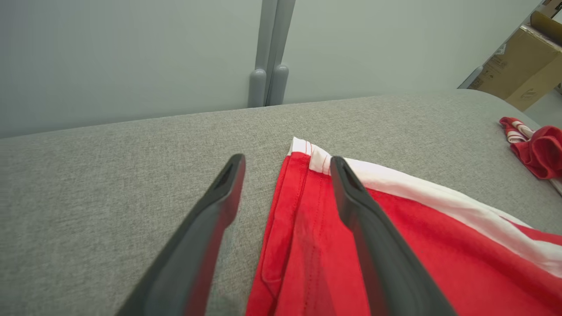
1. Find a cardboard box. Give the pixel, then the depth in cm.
(517, 70), 70.4 centimeters
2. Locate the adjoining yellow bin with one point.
I can't spot any adjoining yellow bin.
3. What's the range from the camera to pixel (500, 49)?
73.2 centimeters
